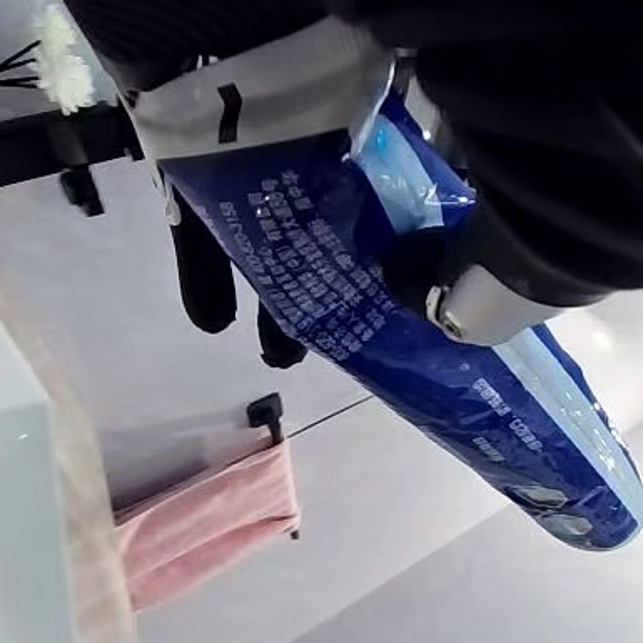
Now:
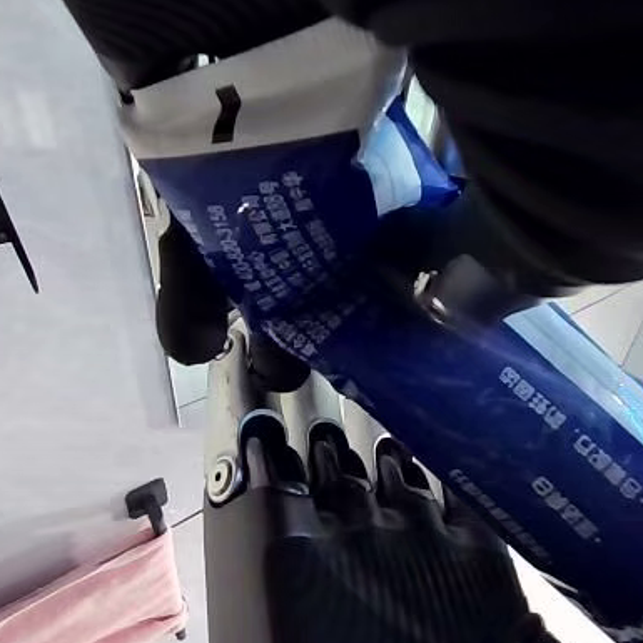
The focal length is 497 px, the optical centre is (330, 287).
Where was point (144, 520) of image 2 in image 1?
[264, 429]
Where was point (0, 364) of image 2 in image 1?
[141, 281]
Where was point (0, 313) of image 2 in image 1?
[139, 232]
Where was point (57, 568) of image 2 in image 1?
[191, 467]
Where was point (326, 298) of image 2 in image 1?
moved
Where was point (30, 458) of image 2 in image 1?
[167, 368]
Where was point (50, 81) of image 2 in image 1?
out of view
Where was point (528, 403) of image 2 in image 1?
moved
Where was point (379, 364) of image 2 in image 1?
moved
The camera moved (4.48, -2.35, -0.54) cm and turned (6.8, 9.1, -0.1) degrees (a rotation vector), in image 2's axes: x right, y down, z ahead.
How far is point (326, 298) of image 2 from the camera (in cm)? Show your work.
Match in image 1: it moved, so can't triangulate
Depth ≈ 9.3 cm
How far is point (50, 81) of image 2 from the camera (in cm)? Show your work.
Match in image 1: out of view, so can't triangulate
Depth ≈ 44.5 cm
